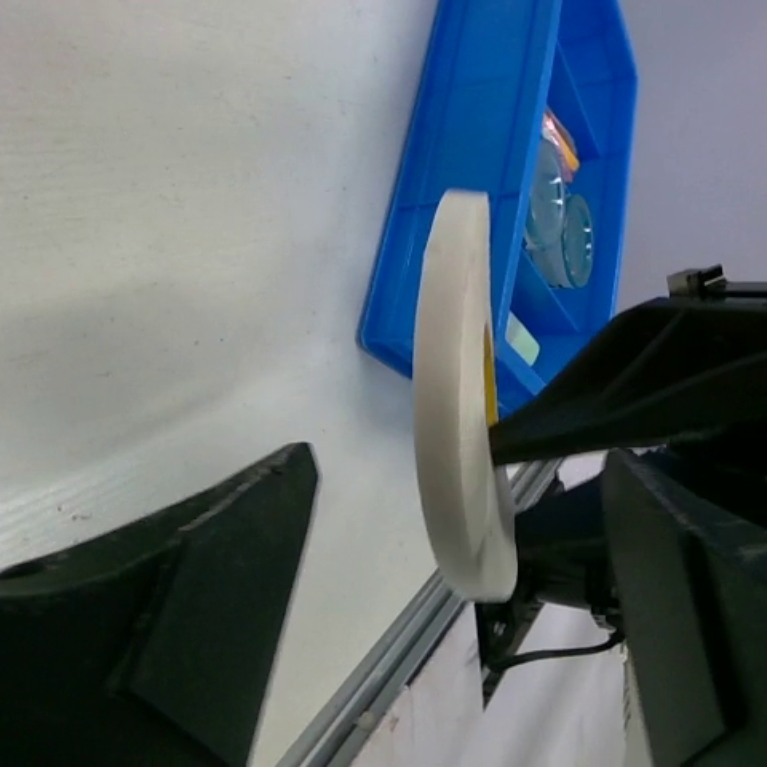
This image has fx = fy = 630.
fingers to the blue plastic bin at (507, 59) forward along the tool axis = 0.291 metres
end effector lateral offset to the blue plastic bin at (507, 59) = 0.020 metres right
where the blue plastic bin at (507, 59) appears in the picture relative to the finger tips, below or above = above
